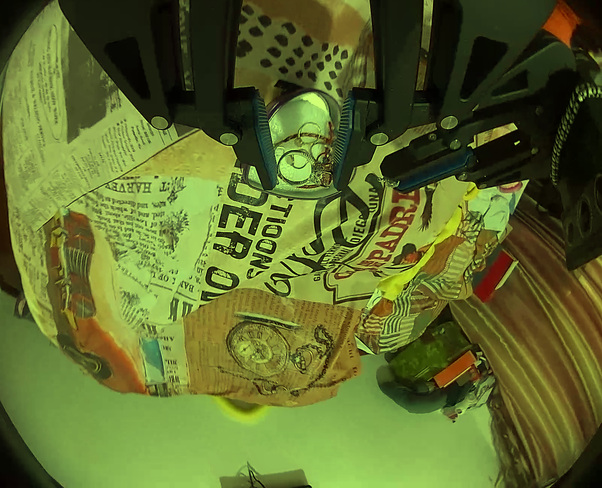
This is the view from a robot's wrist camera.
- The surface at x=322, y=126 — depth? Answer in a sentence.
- As far as I can tell, the surface at x=322, y=126 is 17.9cm from the camera.
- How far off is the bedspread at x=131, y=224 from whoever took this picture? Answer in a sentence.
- The bedspread at x=131, y=224 lies at roughly 18.2cm from the camera.
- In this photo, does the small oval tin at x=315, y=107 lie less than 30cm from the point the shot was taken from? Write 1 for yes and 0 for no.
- 1
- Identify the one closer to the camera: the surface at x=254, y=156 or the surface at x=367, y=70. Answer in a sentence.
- From the camera's viewpoint, the closer of the surface at x=254, y=156 and the surface at x=367, y=70 is the surface at x=254, y=156.
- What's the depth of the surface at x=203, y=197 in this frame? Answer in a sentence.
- Looking through the camera, the surface at x=203, y=197 is about 20.1cm away.
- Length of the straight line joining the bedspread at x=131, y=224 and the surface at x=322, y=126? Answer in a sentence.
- Going straight from the bedspread at x=131, y=224 to the surface at x=322, y=126 covers 20.5cm.
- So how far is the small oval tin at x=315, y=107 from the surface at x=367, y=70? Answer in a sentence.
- The distance of the small oval tin at x=315, y=107 from the surface at x=367, y=70 is about 7.3cm.
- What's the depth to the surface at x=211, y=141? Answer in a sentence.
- The distance between the lens and the surface at x=211, y=141 is 17.1cm.
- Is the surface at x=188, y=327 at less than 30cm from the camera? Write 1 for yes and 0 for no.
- 0
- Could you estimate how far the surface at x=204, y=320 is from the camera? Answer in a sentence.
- The surface at x=204, y=320 sits 38.2cm from the camera.
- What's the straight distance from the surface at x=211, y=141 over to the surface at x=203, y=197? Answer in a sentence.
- The straight-line distance between the surface at x=211, y=141 and the surface at x=203, y=197 is 5.5cm.
